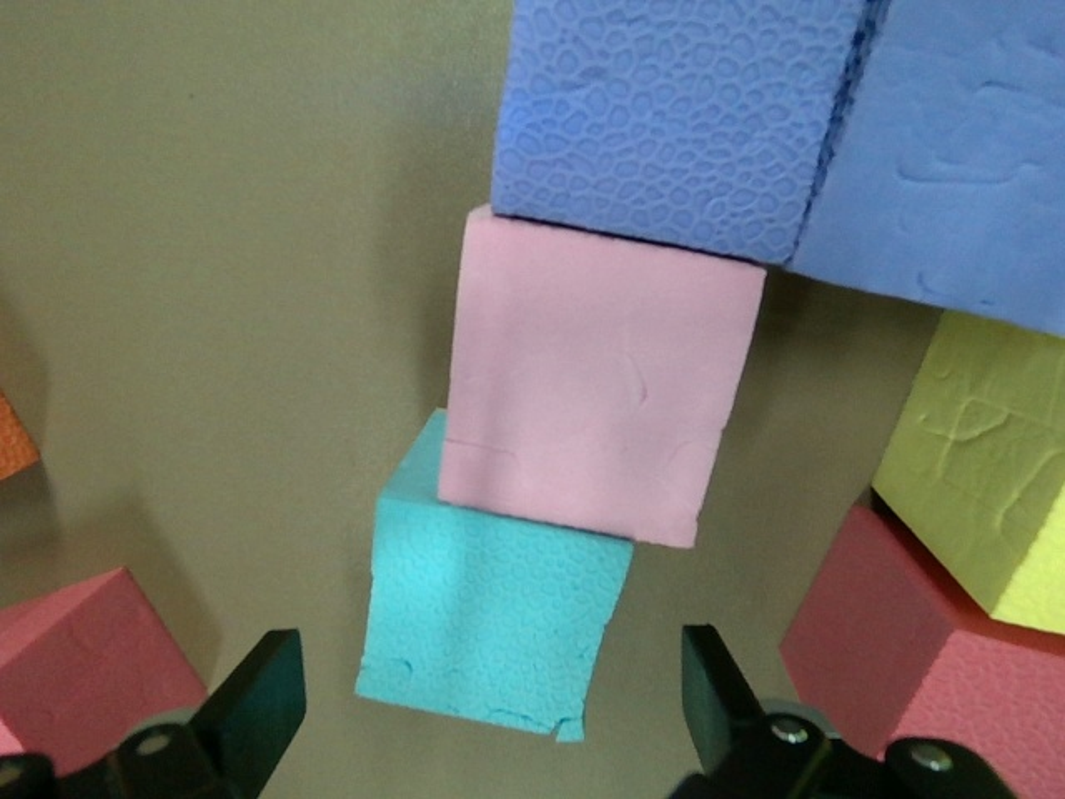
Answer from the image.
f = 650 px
Can you tell whether the pink block seen at (x=593, y=390) is broader than 30mm? Answer in JSON.
Answer:
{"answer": true}
If I drew a straight line from the purple block seen at (x=681, y=109) to the pink block seen at (x=593, y=390), how long would it be, in millimeters? Answer in JSON.
Answer:
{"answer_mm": 54}
Find the real distance, not the image one, between the yellow block seen at (x=980, y=476) and the blue block seen at (x=493, y=626). Report lengths in millimeters. Answer in JSON.
Answer:
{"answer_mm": 121}
The blue block seen at (x=493, y=626) and the purple block seen at (x=681, y=109): which of them is farther from the lens? Answer in JSON.
Answer:
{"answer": "blue block"}
